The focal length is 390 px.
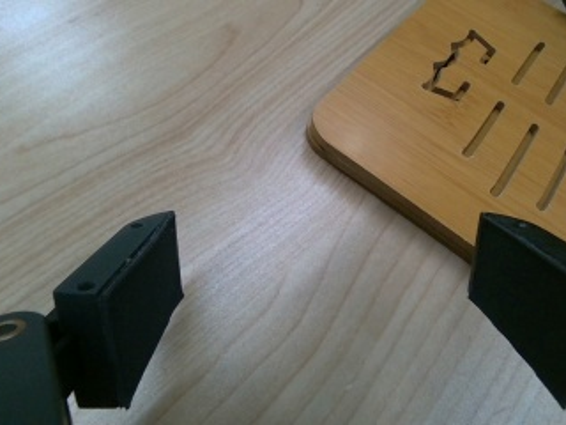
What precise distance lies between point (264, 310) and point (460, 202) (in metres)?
0.076

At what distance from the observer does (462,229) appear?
0.415 feet

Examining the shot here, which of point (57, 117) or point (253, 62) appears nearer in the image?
point (57, 117)

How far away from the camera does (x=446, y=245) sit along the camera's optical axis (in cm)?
13.0

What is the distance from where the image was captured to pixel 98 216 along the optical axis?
0.124 m

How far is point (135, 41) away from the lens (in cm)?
15.9

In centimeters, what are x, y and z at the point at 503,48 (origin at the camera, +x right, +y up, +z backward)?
(9.9, 7.3, -16.8)

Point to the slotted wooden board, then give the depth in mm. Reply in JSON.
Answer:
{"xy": [481, 115], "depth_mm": 149}

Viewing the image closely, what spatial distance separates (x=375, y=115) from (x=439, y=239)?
0.051 metres

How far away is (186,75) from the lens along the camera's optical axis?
15.3cm

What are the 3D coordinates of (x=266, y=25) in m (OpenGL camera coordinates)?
(-0.007, 0.083, -0.171)

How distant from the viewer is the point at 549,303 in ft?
0.223

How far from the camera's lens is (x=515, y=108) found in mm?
152

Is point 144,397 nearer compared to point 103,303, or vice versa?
point 103,303

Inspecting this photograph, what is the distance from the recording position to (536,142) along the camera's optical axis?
5.73 inches

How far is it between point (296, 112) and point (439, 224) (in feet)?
0.223

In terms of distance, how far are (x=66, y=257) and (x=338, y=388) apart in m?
0.090

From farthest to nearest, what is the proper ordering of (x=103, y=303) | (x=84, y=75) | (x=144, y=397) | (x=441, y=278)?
1. (x=84, y=75)
2. (x=441, y=278)
3. (x=144, y=397)
4. (x=103, y=303)
